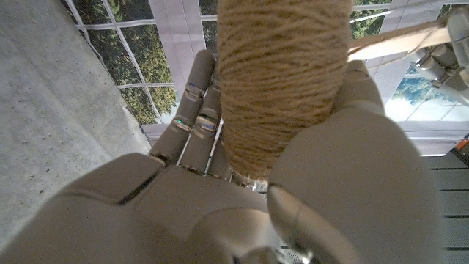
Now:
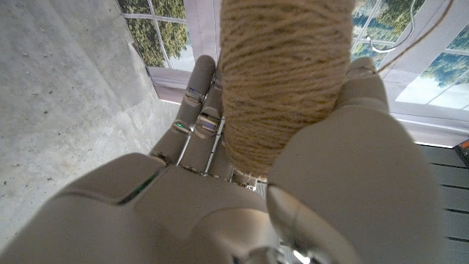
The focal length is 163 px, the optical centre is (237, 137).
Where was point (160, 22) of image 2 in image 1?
[150, 87]
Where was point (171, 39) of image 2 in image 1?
[162, 99]
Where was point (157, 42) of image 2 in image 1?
[149, 103]
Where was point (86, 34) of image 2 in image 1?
[82, 109]
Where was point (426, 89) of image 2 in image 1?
[400, 108]
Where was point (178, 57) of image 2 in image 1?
[169, 113]
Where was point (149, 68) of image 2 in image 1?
[143, 126]
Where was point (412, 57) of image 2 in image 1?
[380, 84]
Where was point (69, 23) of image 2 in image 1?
[68, 103]
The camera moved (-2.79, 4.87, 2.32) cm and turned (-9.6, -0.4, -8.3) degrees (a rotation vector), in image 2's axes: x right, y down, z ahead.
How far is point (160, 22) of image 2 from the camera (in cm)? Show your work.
Same point in image 1: (150, 87)
Lens distortion: small, but non-square pixels can throw off triangulation
Depth by eye ≈ 60.9 cm
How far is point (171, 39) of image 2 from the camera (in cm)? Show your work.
Same point in image 1: (162, 99)
Lens distortion: small, but non-square pixels can throw off triangulation
Depth by eye ≈ 64.9 cm
